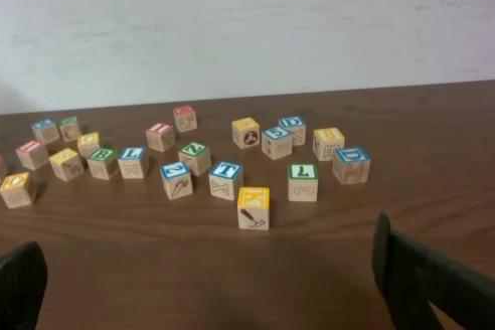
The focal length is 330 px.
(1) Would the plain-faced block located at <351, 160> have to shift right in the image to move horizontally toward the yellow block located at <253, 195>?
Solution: no
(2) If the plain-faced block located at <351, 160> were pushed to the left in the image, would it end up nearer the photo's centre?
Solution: yes
